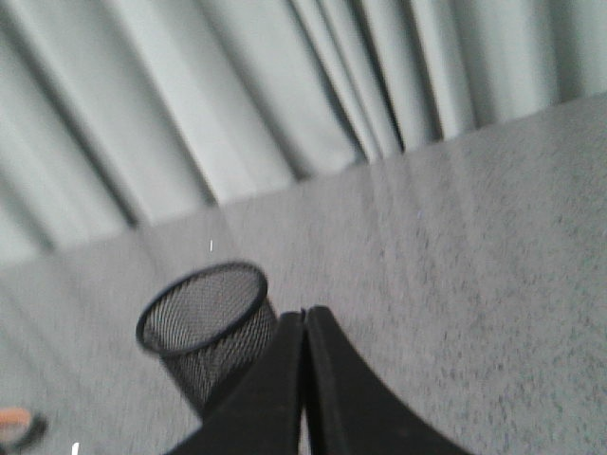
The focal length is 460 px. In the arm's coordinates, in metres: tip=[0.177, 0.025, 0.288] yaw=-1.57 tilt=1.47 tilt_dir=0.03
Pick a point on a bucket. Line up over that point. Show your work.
Bucket: at (204, 318)
Where the gripper would land: below the image
Offset right in the image ≈ -0.116 m
Offset up in the image ≈ 0.185 m
Image right, in the arm's axes = (cos(yaw), sin(yaw)) = (cos(-1.57), sin(-1.57)) = (0.001, -1.000)
Image up, in the arm's axes = (-sin(yaw), cos(yaw)) = (1.000, 0.001)
Move = offset right × image right + offset up × image up = -0.116 × (0.001, -1.000) + 0.185 × (1.000, 0.001) = (0.185, 0.116) m
New position = tip + move = (0.177, 0.025) + (0.185, 0.116) = (0.362, 0.141) m
Length of the move = √(0.185² + 0.116²) = 0.218 m
Lined up before the move (within 0.02 m)? 0.218 ≥ 0.02, so no
